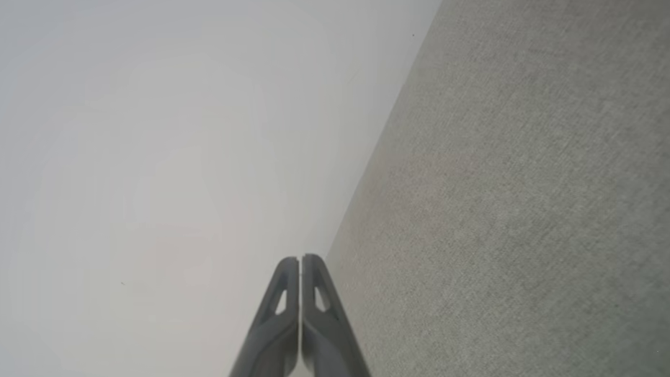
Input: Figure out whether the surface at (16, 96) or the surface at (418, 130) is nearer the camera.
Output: the surface at (418, 130)
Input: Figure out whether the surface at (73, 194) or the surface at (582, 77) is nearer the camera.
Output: the surface at (582, 77)
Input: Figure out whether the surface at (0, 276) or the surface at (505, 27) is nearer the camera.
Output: the surface at (505, 27)
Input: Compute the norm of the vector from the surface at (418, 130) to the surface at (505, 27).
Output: 3.9 in
